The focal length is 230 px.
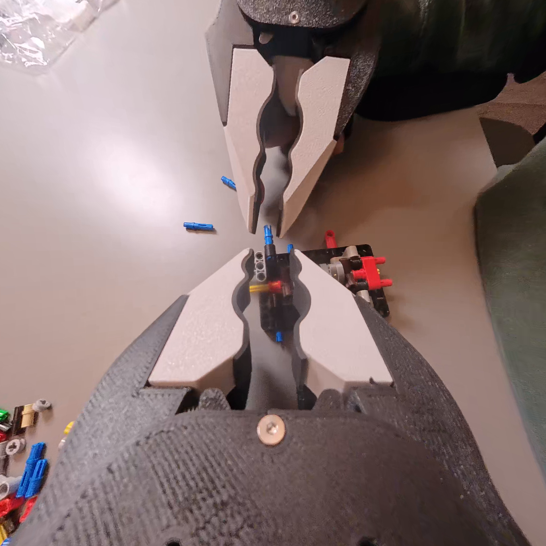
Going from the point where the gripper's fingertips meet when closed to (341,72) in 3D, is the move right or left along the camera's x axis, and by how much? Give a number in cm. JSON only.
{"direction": "right", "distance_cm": 3.8}

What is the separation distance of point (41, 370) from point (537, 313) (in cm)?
32.1

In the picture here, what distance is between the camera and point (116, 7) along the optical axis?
12.72 inches

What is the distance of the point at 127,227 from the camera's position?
194mm

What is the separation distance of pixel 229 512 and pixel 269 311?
0.378 ft

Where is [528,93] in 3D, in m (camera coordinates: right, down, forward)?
(1.525, -1.069, 1.366)

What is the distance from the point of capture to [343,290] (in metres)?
0.099

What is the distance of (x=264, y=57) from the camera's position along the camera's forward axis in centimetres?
13.8

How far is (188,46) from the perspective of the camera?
0.950 ft

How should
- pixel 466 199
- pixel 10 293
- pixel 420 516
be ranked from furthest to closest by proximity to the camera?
pixel 466 199
pixel 10 293
pixel 420 516

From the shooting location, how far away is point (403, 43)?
0.643 feet

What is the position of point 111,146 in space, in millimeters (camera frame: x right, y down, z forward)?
(-160, -126, 228)

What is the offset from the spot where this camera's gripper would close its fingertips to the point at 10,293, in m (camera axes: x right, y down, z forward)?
(-0.198, 0.030, 0.020)

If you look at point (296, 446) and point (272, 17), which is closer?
point (296, 446)

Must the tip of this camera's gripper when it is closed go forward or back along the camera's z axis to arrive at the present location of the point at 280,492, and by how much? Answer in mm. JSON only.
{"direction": "back", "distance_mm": 111}

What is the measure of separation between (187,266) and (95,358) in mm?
86

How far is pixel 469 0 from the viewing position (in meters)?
0.184

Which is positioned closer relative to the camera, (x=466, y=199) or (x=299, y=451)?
(x=299, y=451)

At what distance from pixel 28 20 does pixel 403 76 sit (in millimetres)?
460

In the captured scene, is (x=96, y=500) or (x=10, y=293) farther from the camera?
(x=10, y=293)

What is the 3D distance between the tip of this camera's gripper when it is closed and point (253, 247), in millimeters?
39

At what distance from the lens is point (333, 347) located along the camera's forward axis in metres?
0.073

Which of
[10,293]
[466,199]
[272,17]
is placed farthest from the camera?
[466,199]

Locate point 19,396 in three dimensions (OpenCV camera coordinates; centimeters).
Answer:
(-16.3, 7.9, 14.7)

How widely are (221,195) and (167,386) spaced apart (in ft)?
0.578

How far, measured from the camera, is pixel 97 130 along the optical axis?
235 millimetres

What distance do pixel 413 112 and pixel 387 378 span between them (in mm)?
283
